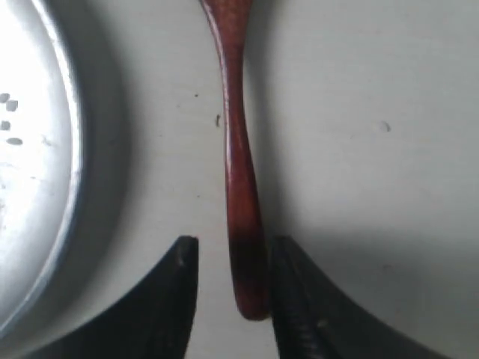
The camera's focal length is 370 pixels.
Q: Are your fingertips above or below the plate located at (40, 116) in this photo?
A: below
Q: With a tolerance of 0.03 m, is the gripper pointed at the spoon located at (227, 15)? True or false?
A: false
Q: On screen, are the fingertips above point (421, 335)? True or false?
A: true
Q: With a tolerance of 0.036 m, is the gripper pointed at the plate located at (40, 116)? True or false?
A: false
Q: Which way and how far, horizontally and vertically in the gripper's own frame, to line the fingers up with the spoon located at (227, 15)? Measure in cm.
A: left by 0.3 cm; up by 7.6 cm
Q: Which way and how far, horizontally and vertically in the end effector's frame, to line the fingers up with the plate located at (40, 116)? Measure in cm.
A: left by 7.5 cm; up by 3.9 cm
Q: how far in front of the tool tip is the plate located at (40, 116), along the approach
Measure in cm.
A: 4.0 cm
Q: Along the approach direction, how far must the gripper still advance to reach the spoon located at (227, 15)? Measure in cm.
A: 4.0 cm
